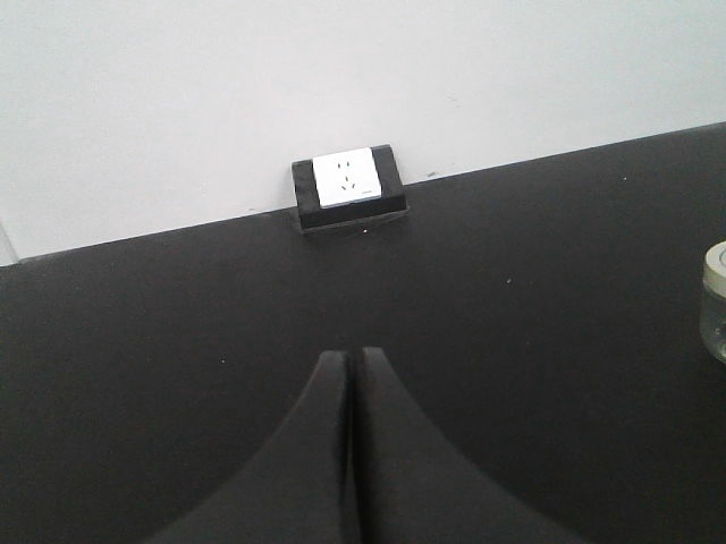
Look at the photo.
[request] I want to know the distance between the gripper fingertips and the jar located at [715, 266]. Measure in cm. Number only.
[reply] 37.2
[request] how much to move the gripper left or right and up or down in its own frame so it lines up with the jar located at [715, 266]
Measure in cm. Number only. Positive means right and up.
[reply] 25.9, -8.6
